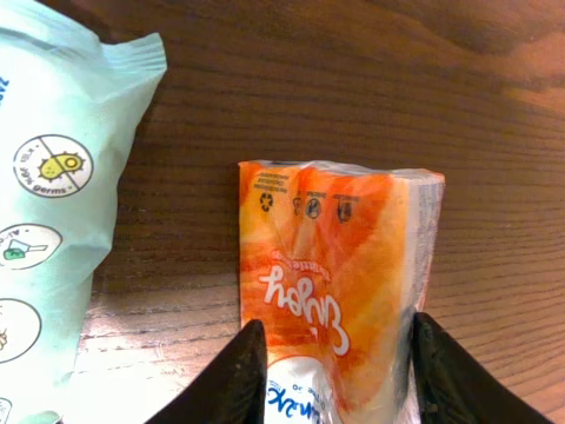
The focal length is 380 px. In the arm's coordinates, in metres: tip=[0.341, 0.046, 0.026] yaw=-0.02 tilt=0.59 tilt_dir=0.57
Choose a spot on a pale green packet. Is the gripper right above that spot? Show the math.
Pale green packet: pixel (55, 88)
Spot straight below the gripper: (330, 350)
Gap right in the picture ≈ -0.054 m
Gap up in the picture ≈ 0.060 m
Picture right, in the arm's axes = (cos(yaw), sin(yaw)) = (cos(-0.02), sin(-0.02)) = (1.000, -0.020)
Picture up, in the arm's axes = (-sin(yaw), cos(yaw)) = (0.020, 1.000)
Move = gap right × picture right + gap up × picture up = -0.054 × (1.000, -0.020) + 0.060 × (0.020, 1.000) = (-0.053, 0.061) m
New position = tip + move = (0.341, 0.046) + (-0.053, 0.061) = (0.288, 0.107) m
Distance to move = √((-0.053)² + 0.061²) = 0.081 m
Lined up (within 0.02 m)? 0.081 ≥ 0.02, so no
